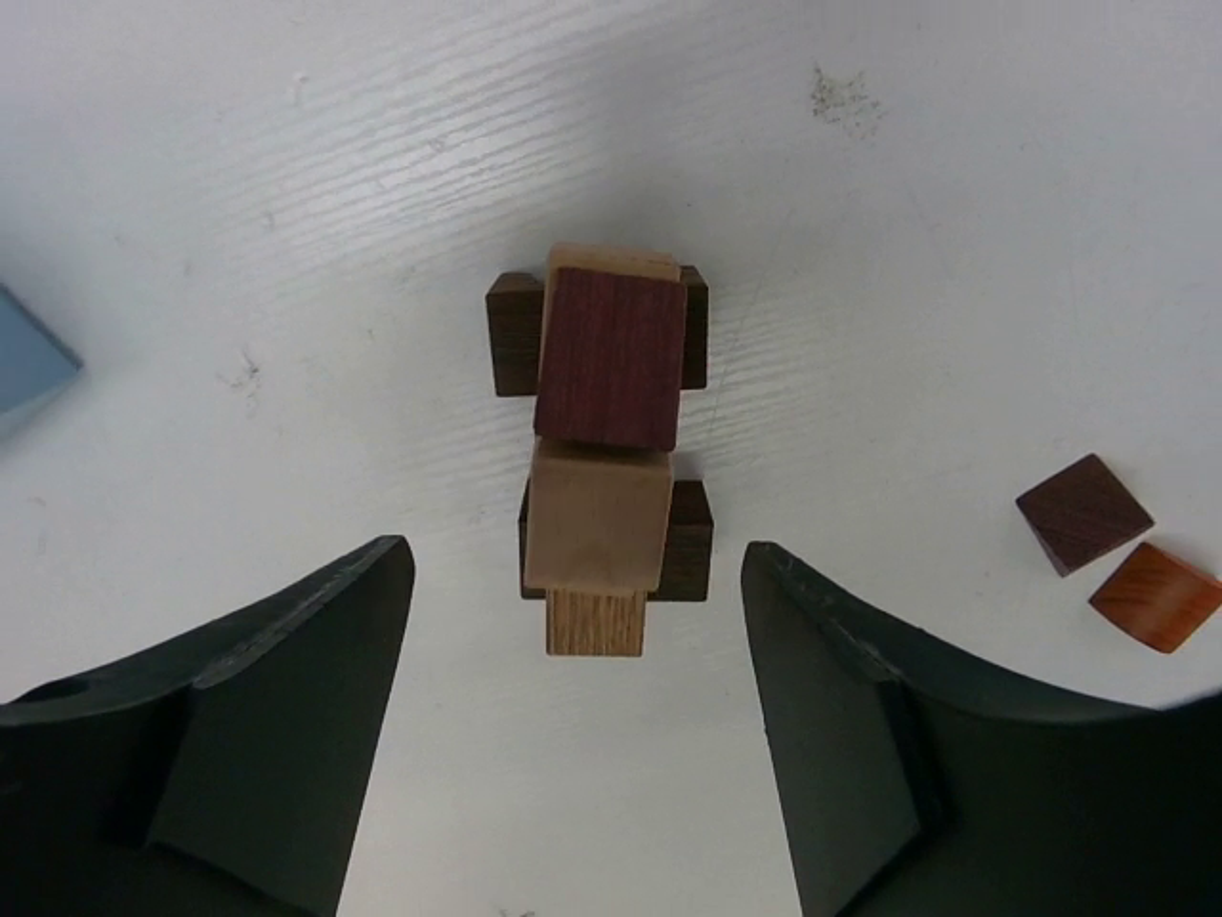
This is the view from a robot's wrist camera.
With the purple-red cube at (611, 354) as the fixed target, is the tan block at (598, 526) moved down or up in the image?
=> up
Is the purple-red cube at (611, 354) narrow enough to fit between gripper fingers opened all the way to 6.8 centimeters?
=> yes
